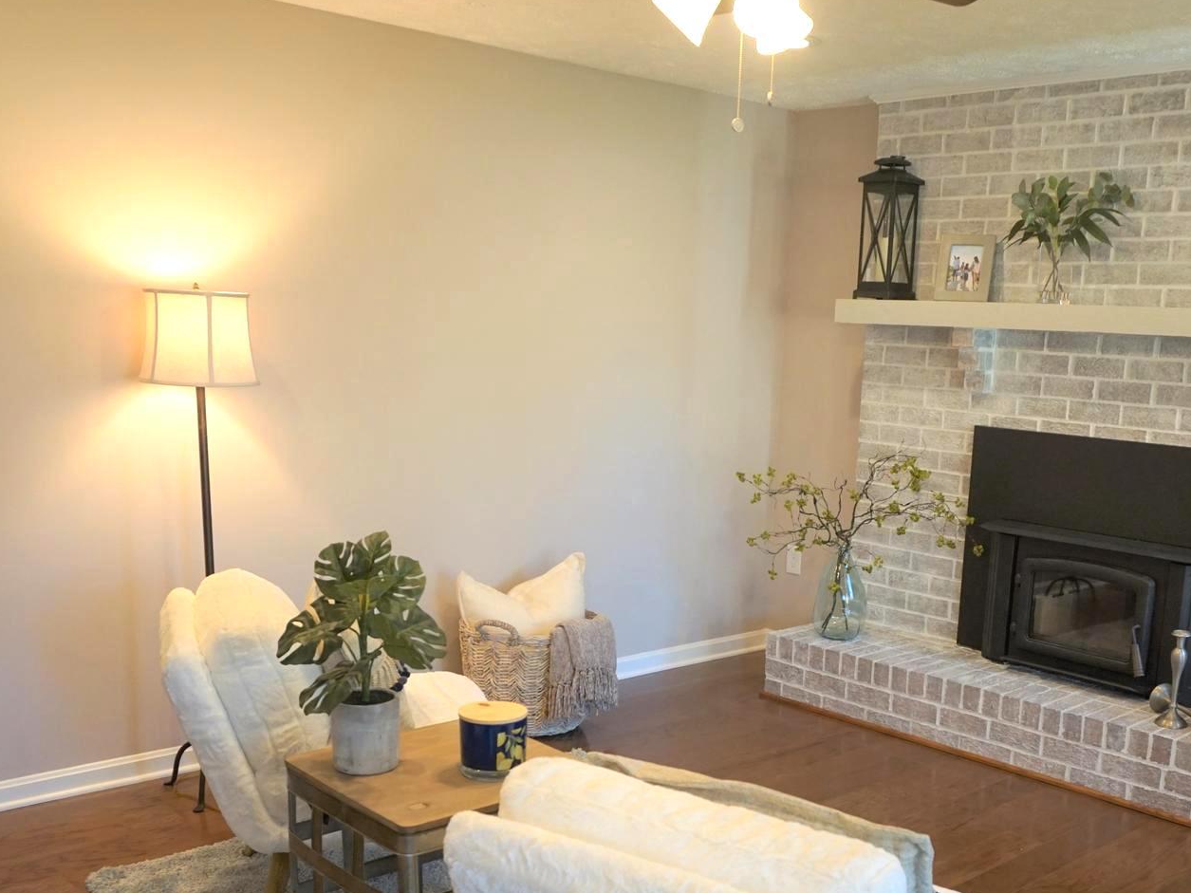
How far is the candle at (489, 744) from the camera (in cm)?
261.2
